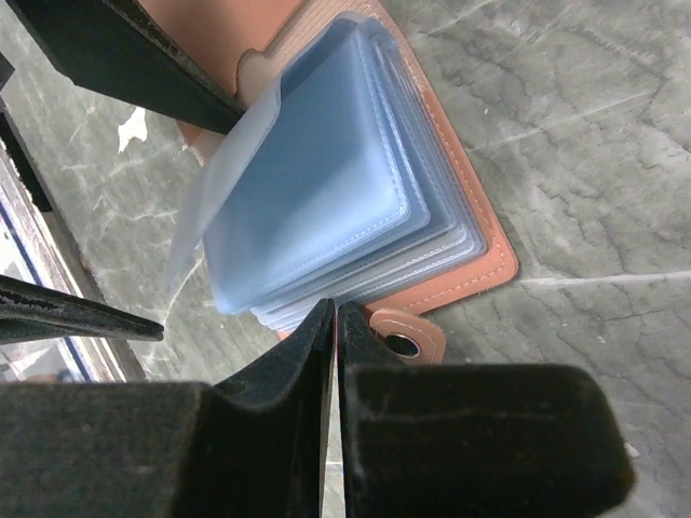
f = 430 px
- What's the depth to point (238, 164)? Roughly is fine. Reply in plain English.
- From where the picture was taken, point (238, 164) is about 13 centimeters away.
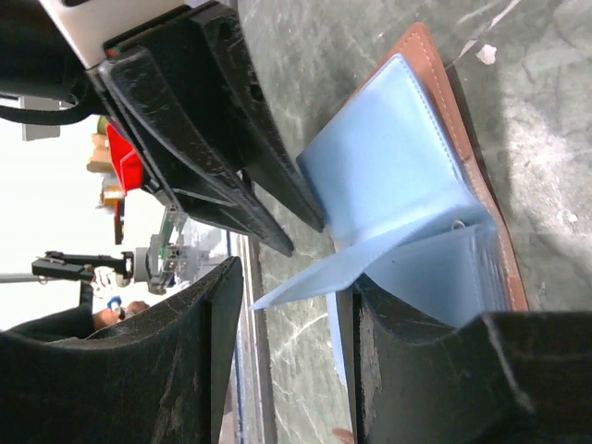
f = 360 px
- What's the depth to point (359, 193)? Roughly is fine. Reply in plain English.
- From where the picture was taken, point (359, 193) is about 17 centimeters away.
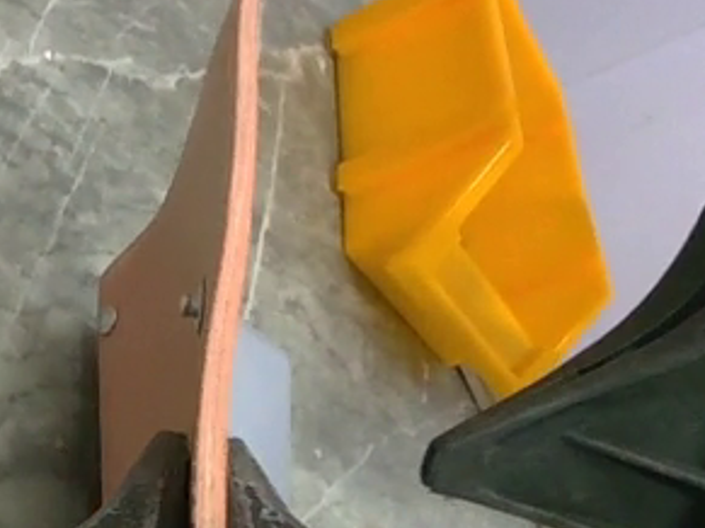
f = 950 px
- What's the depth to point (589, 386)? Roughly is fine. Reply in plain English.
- From where the picture was taken, point (589, 386) is about 25 centimeters away.
